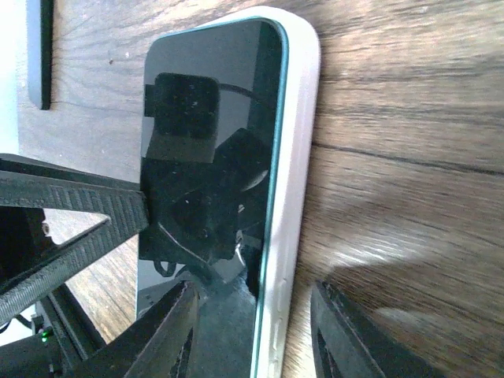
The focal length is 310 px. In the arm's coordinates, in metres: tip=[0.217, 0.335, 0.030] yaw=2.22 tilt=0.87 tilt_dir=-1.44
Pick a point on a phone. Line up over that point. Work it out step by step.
Phone: at (231, 83)
Where the gripper would land: (261, 297)
Gap right in the picture: about -0.010 m
Gap up in the picture: about 0.068 m
Picture right, in the arm's axes = (cos(yaw), sin(yaw)) = (cos(2.22), sin(2.22)) = (-0.605, 0.797)
Picture up, in the arm's axes = (-sin(yaw), cos(yaw)) = (-0.797, -0.605)
Move = gap right * picture right + gap up * picture up = -0.010 * (-0.605, 0.797) + 0.068 * (-0.797, -0.605) = (-0.048, -0.049) m
Target = tip + move = (0.217, 0.335) + (-0.048, -0.049) = (0.169, 0.286) m
Distance to move = sqrt((-0.048)^2 + (-0.049)^2) = 0.069 m
Lined up already (within 0.02 m)? 0.069 >= 0.02, so no
